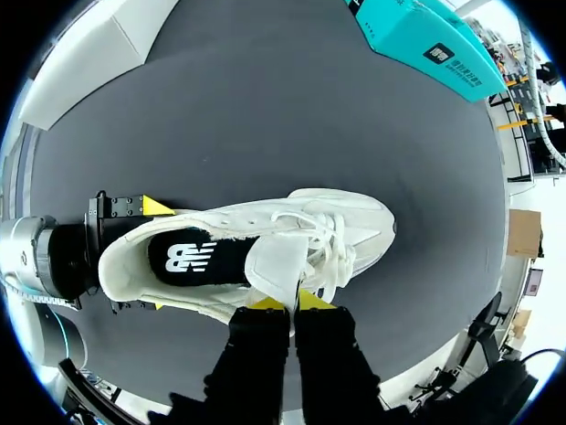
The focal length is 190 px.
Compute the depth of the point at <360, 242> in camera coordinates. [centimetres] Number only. 16.8
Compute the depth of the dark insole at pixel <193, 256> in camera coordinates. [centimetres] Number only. 17.1
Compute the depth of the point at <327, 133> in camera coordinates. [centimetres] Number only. 22.5
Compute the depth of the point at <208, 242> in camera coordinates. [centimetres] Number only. 17.3
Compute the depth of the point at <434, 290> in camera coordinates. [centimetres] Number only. 26.0
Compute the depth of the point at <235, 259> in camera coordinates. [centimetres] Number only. 17.7
